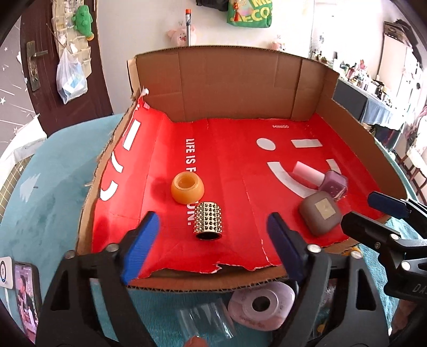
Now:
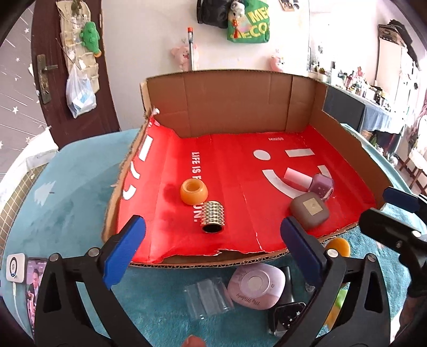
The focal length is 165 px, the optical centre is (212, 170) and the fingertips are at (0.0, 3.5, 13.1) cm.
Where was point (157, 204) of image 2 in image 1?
[143, 202]
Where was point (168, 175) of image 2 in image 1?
[158, 167]
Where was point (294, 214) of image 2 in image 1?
[305, 216]
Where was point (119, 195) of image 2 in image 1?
[96, 195]
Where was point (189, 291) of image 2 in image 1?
[182, 310]
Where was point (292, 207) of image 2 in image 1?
[302, 208]
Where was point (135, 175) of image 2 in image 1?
[117, 168]
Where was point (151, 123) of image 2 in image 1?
[139, 106]
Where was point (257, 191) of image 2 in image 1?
[262, 188]
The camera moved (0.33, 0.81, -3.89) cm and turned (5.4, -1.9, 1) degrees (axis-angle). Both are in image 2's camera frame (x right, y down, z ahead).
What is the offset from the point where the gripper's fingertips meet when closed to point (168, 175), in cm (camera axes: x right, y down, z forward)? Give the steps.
In image 1: (158, 167)
Lens distortion: small
Corrected for the turn = (158, 167) rotated by (-5.4, 1.9, -1) degrees = (164, 183)
Disparity in y = 183 - 175 = 8 px, too small to triangulate
Estimated depth ~ 23.7 cm
Right of the camera = (x - centre x) * depth / focal length = (168 - 212) * 23.7 / 165 = -6.3 cm
Down from the camera = (y - centre y) * depth / focal length = (175 - 170) * 23.7 / 165 = 0.7 cm
Offset = (right, down, depth) - fingertips = (-6.3, 0.7, 23.7) - (0.0, 3.5, 13.1) = (-6.3, -2.8, 10.6) cm
If I closed now, would that point be between the fingertips? no
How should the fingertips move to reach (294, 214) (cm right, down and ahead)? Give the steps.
In image 1: (305, 216)
Lens distortion: too large to triangulate
Estimated depth ~ 18.4 cm
Right of the camera ~ 10.4 cm
Down from the camera ~ 5.5 cm
Offset = (right, down, depth) - fingertips = (10.4, 5.5, 18.4) - (0.0, 3.5, 13.1) = (10.4, 2.0, 5.3) cm
If I closed now, would that point be between the fingertips? no
